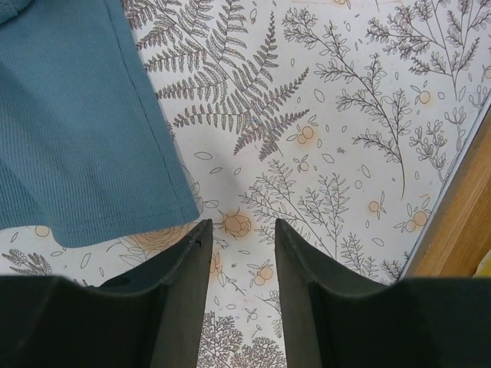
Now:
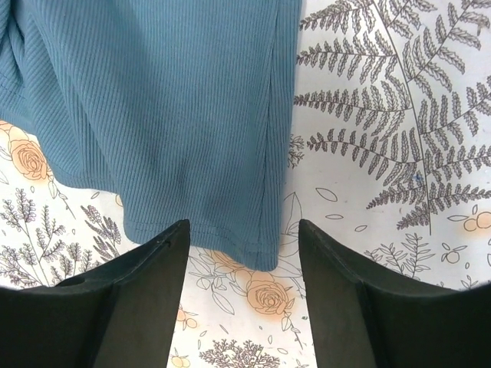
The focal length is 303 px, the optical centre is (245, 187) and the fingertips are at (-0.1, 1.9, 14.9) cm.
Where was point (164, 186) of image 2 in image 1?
[79, 185]
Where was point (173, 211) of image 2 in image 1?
[95, 205]
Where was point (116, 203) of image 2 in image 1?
[37, 235]
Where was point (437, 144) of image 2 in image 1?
[255, 94]
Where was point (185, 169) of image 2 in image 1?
[92, 167]
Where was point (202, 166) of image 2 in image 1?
[105, 162]
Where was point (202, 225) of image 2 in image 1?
[127, 214]
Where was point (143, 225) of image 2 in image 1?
[73, 226]
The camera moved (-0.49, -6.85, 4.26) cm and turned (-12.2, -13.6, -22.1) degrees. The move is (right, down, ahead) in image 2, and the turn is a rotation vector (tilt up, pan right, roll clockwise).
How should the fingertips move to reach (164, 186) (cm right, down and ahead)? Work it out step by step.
Match in image 1: (79, 185)
Lens distortion: small
With the camera's turn undone = (79, 185) rotated by (12.2, 13.6, 22.1) degrees = (181, 77)
Shift in y = 77 - 186 = -109 px
Pixels from centre = 77 - 187 = -110 px
Depth = (focal length · move down - pixels from centre · move ahead) / shift = (303 · (-6.85) - (-110) · 4.26) / (-109) = (-2075.55 - (-468.6)) / (-109) = -1606.95 / (-109) = 14.7 cm
Right of the camera = (x - centre x) · depth / focal length = (164 - 245) · 14.7 / 303 = -3.9 cm
Down from the camera = (y - centre y) · depth / focal length = (186 - 187) · 14.7 / 303 = 0.0 cm
From the fingertips = (right, down, depth) - fingertips = (-3.9, 0.0, 14.7) - (-0.1, 1.9, 14.9) = (-3.8, -1.9, -0.2) cm
If I closed now, would that point be between the fingertips? maybe
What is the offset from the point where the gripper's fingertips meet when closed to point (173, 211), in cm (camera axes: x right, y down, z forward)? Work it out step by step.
Match in image 1: (95, 205)
Lens distortion: small
With the camera's turn undone = (95, 205) rotated by (12.2, 13.6, 22.1) degrees = (188, 101)
Shift in y = 101 - 211 = -110 px
Pixels from centre = 101 - 187 = -86 px
Depth = (focal length · move down - pixels from centre · move ahead) / shift = (303 · (-6.85) - (-86) · 4.26) / (-110) = (-2075.55 - (-366.36)) / (-110) = -1709.19 / (-110) = 15.5 cm
Right of the camera = (x - centre x) · depth / focal length = (173 - 245) · 15.5 / 303 = -3.7 cm
Down from the camera = (y - centre y) · depth / focal length = (211 - 187) · 15.5 / 303 = 1.2 cm
From the fingertips = (right, down, depth) - fingertips = (-3.7, 1.2, 15.5) - (-0.1, 1.9, 14.9) = (-3.6, -0.7, 0.6) cm
If I closed now, would that point be between the fingertips? maybe
